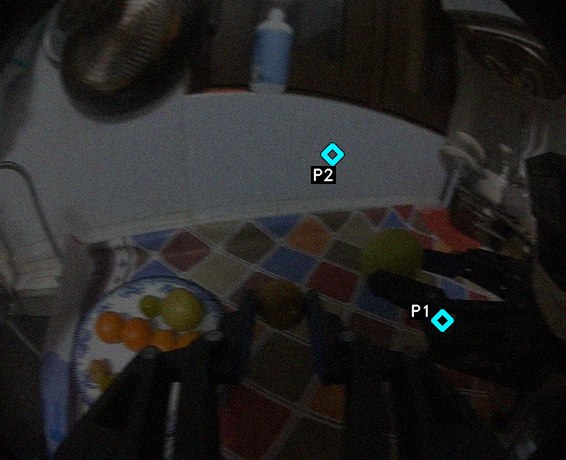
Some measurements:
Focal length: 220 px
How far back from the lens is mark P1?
about 82 mm
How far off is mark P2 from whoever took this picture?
about 371 mm
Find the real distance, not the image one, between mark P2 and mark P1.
about 351 mm
